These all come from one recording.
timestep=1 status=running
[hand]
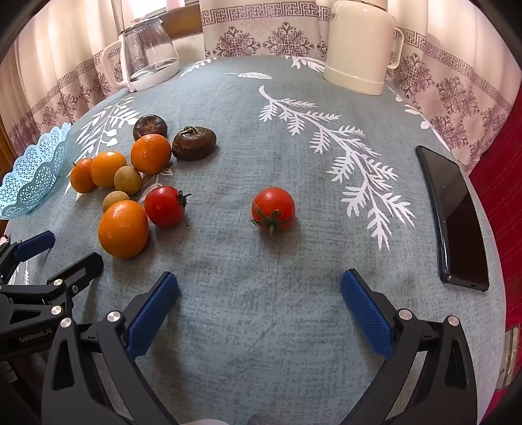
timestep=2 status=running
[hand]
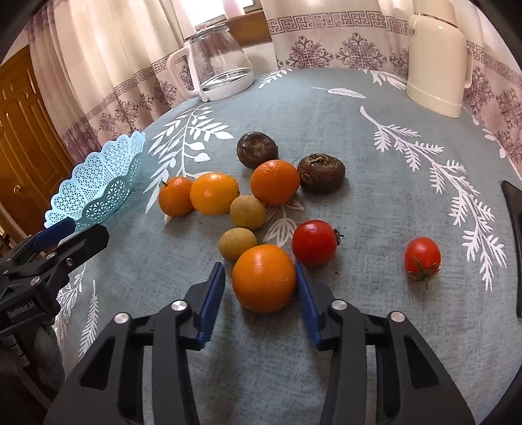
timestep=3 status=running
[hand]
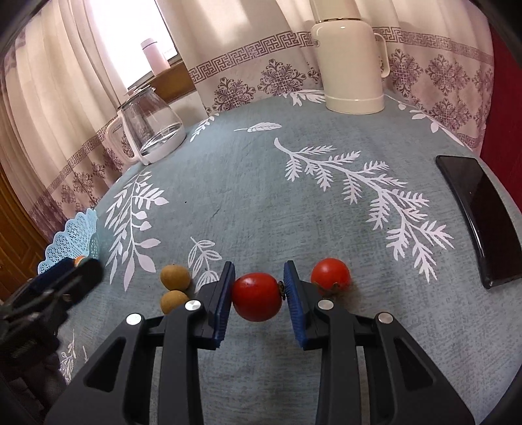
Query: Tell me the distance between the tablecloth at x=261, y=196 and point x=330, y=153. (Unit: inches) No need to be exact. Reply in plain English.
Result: roughly 4 in
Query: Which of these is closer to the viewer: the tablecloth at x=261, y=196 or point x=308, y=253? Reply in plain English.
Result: Point x=308, y=253, I think.
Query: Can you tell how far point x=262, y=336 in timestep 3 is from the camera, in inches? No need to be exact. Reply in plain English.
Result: Around 5 in.
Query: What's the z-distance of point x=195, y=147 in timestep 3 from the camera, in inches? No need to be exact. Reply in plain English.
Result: The camera is 16 in from point x=195, y=147 in timestep 3.
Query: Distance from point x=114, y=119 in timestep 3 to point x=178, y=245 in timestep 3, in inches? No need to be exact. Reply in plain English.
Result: Estimated: 27 in.
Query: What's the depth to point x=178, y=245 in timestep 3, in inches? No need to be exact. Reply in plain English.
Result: Estimated at 8 in.
